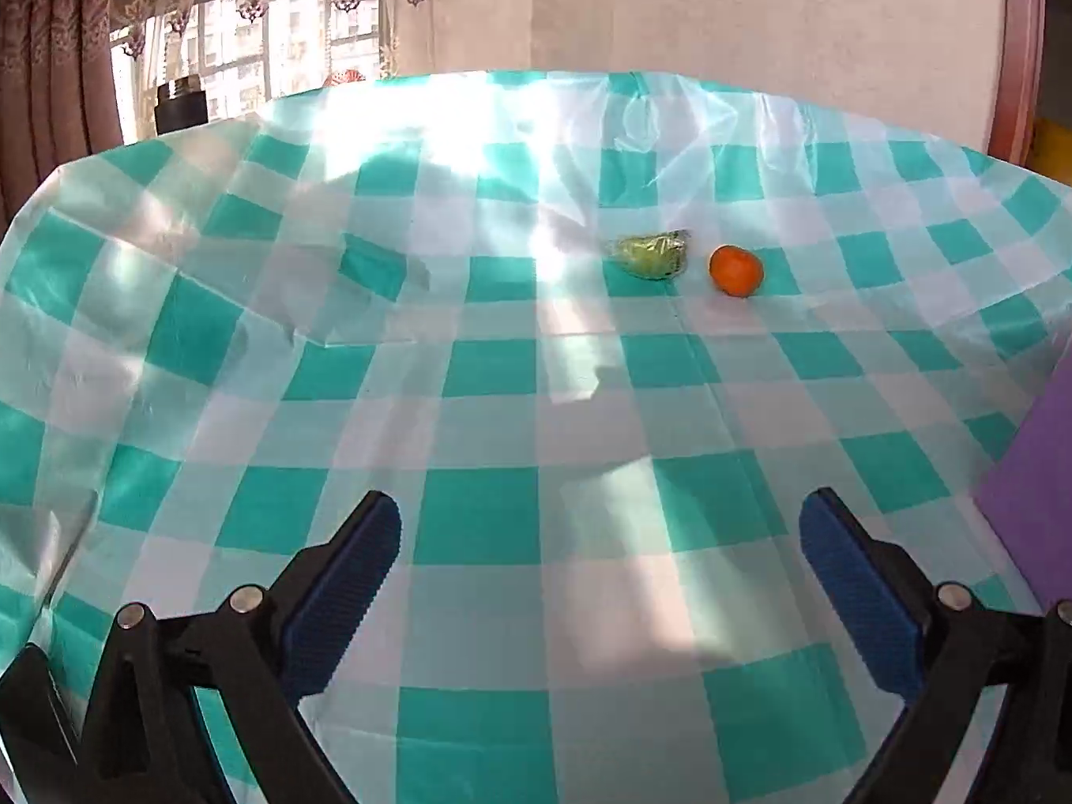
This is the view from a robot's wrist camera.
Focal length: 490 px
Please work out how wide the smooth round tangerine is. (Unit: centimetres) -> 4.6 centimetres
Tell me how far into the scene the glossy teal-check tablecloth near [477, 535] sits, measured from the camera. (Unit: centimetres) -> 19.9 centimetres
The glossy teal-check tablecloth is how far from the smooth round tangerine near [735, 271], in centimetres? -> 27.6 centimetres
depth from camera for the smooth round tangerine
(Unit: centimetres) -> 36.9 centimetres
